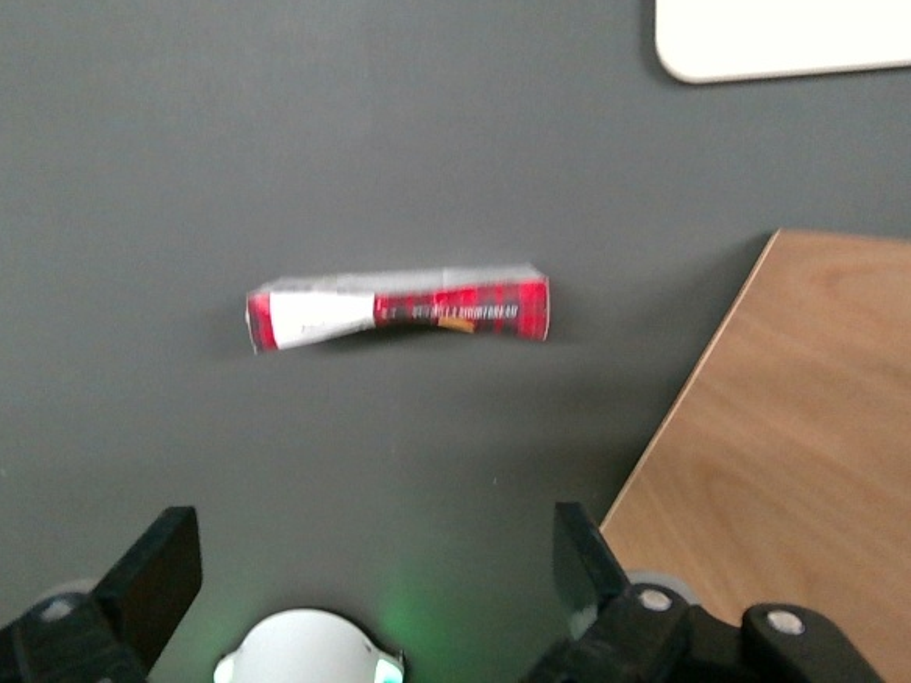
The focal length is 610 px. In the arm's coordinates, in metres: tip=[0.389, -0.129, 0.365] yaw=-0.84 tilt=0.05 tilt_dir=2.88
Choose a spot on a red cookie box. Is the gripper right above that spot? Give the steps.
Red cookie box: pixel (398, 312)
Spot straight below the gripper: (412, 320)
Offset right in the picture ≈ -0.010 m
Offset up in the picture ≈ 0.006 m
Picture right, in the arm's axes = (cos(yaw), sin(yaw)) = (cos(-0.84), sin(-0.84)) = (0.667, -0.745)
Picture up, in the arm's axes = (-sin(yaw), cos(yaw)) = (0.745, 0.667)
Move = offset right * picture right + offset up * picture up = -0.010 * (0.667, -0.745) + 0.006 * (0.745, 0.667) = (-0.002, 0.011) m
Goal = tip + move = (0.389, -0.129) + (-0.002, 0.011) = (0.387, -0.118) m
Distance to move = sqrt((-0.002)^2 + 0.011^2) = 0.011 m
Lined up (within 0.02 m)? 0.011 < 0.02, so yes
